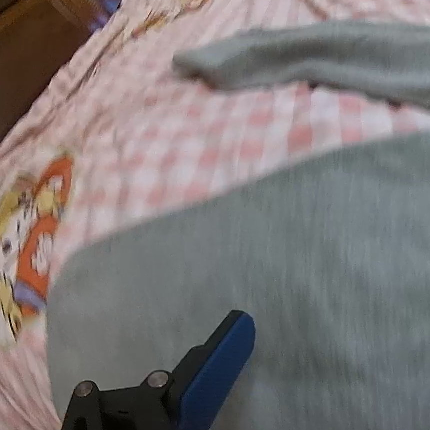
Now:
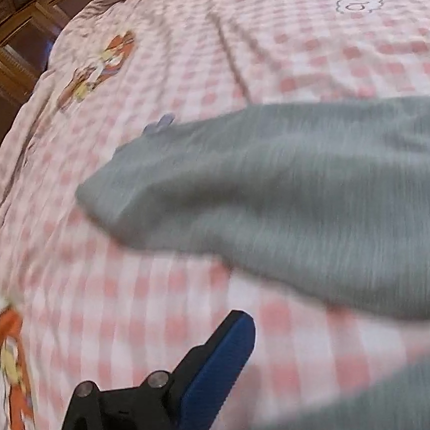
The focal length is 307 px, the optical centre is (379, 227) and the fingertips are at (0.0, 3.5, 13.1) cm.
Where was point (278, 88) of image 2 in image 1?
[351, 16]
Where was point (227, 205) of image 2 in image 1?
[314, 58]
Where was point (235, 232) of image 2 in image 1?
[321, 67]
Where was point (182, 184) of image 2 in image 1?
[280, 45]
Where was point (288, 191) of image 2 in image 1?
[365, 48]
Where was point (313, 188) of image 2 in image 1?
[383, 46]
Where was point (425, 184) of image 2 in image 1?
out of view
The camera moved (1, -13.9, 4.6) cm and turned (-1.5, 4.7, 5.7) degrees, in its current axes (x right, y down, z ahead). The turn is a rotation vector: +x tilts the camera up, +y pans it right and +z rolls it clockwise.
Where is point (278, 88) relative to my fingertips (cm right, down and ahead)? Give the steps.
Same point in image 1: (351, 16)
Lens distortion: too large to triangulate
Depth by eye: about 27.7 cm
Right of the camera: about -10.3 cm
Down from the camera: about -14.1 cm
Offset = (right, down, depth) - fingertips = (-10.3, -14.1, 27.7) - (0.0, 3.5, 13.1) = (-10.3, -17.6, 14.6) cm
Between the fingers? no
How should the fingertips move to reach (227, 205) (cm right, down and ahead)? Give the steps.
Same point in image 1: (314, 58)
Lens distortion: too large to triangulate
Depth by eye: about 18.7 cm
Right of the camera: about -10.2 cm
Down from the camera: about -1.4 cm
Offset = (right, down, depth) - fingertips = (-10.2, -1.4, 18.7) - (0.0, 3.5, 13.1) = (-10.2, -4.9, 5.6) cm
Between the fingers? no
